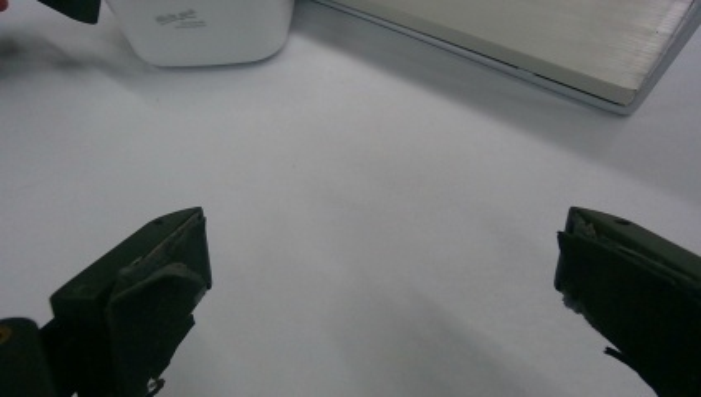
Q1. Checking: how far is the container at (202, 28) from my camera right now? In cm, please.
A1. Approximately 22 centimeters.

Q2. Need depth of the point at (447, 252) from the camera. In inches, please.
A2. The depth is 6 inches.

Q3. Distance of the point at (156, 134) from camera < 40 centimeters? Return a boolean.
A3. True

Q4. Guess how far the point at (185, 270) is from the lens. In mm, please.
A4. 75 millimeters.

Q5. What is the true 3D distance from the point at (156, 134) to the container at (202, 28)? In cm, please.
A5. Roughly 7 centimeters.

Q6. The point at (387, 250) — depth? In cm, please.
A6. Looks like 16 centimeters.

